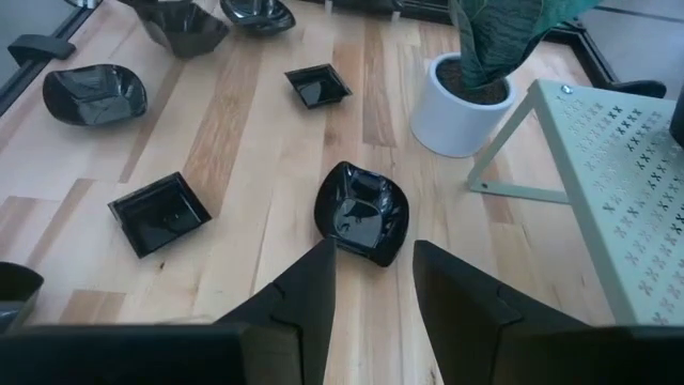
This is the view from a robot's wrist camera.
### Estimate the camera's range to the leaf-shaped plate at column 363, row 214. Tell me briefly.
31.4 cm, roughly.

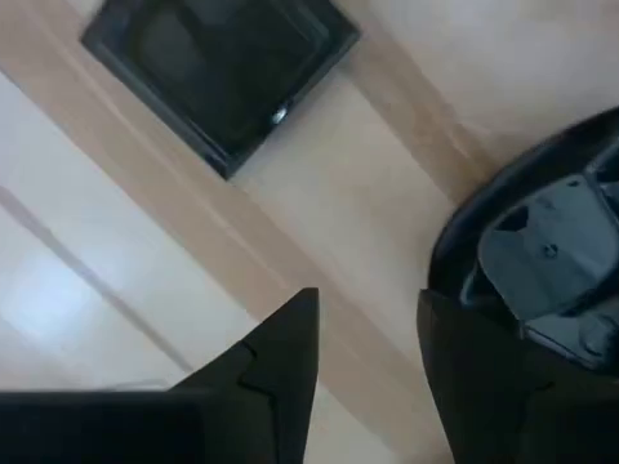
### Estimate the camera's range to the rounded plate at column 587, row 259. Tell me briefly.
12.1 cm, roughly.

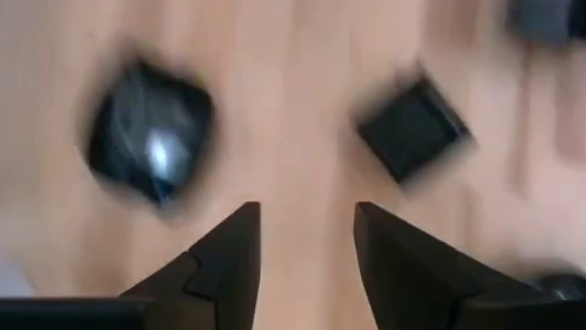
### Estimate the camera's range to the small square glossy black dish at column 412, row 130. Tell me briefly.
26.9 cm, roughly.

